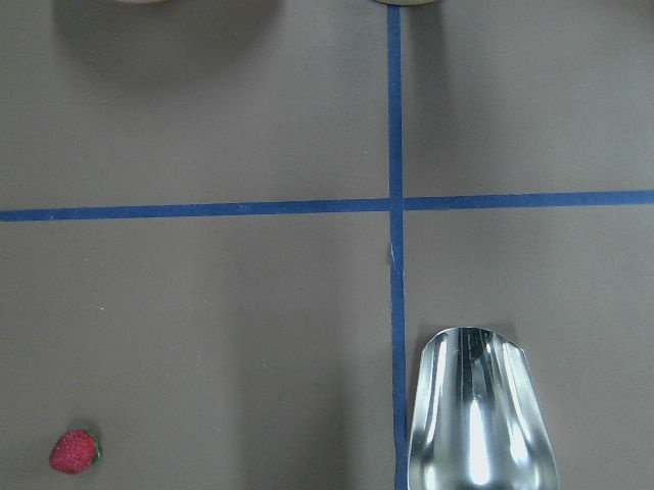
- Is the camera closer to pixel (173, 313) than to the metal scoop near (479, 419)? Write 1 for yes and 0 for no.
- 0
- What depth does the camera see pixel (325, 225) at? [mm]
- 371 millimetres
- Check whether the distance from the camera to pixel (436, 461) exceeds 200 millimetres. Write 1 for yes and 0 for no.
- 1
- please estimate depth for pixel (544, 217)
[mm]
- 352 millimetres
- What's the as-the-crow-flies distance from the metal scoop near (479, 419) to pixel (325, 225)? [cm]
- 18.0 centimetres
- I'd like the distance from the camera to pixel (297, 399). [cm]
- 36.7 centimetres
